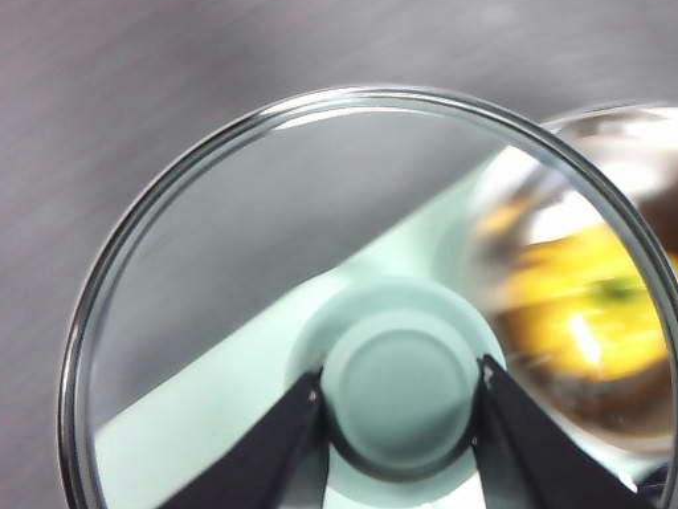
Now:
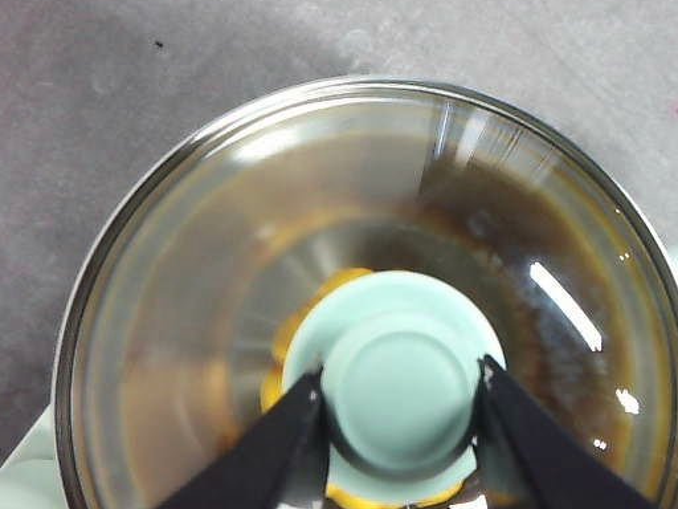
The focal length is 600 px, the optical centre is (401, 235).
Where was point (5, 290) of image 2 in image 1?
[323, 178]
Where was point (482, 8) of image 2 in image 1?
out of view
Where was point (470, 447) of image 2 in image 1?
moved
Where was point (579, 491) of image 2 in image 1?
on the gripper
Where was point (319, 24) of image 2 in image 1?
[576, 70]
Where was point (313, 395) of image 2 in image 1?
on the gripper
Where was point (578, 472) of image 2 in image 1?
on the gripper
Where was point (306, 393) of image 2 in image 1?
on the gripper
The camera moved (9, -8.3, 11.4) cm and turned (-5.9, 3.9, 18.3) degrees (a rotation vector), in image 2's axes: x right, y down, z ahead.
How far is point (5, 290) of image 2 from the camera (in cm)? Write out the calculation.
In image 1: (323, 178)
Lens distortion: small
With the camera's turn undone = (323, 178) rotated by (5.9, -3.9, -18.3) degrees = (256, 150)
Shift in x = 256 - 5 = 251 px
Pixels from centre = 256 - 401 = -145 px
Depth = (focal length * move right - pixels from centre * move ahead) / shift = (600 * 9 - (-145) * 11.4) / 251 = (5400 - (-1653)) / 251 = 7053 / 251 = 28.1 cm
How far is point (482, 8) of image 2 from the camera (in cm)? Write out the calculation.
In image 1: out of view, so can't triangulate
Depth by eye ≈ 32.4 cm
